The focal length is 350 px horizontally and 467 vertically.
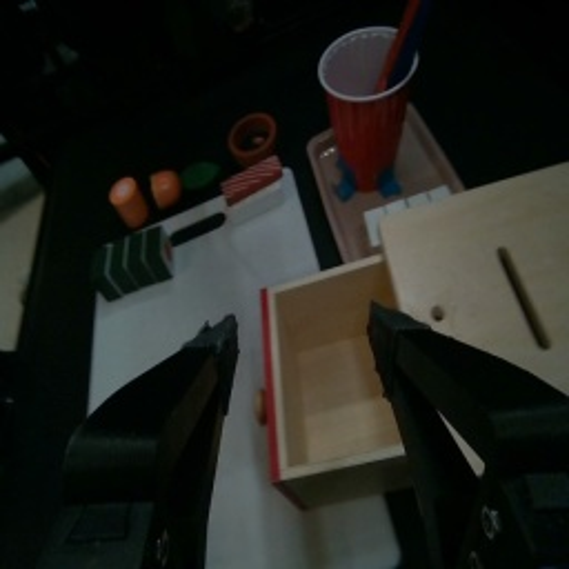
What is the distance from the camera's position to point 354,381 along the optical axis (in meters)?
0.35

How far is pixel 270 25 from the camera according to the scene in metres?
0.69

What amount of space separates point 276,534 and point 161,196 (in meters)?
0.38

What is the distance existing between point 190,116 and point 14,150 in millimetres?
390

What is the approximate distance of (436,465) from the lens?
4.16 inches

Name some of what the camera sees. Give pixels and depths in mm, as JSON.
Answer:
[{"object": "drawer", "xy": [367, 367], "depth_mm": 353}]

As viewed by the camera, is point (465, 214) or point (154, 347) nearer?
point (465, 214)

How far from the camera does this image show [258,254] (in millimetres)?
459

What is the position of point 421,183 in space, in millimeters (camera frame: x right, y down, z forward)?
(175, -98, 443)

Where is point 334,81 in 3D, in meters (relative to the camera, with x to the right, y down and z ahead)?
(0.062, -0.188, 0.426)

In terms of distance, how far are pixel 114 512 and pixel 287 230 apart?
40.8cm

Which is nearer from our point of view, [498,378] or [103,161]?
[498,378]

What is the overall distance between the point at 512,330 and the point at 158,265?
38.3 cm

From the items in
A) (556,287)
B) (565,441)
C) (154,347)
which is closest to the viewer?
(565,441)

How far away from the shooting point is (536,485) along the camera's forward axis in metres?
0.07

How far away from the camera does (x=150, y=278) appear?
0.46 meters

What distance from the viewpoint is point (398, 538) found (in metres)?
0.28

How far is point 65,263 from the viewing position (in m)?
0.54
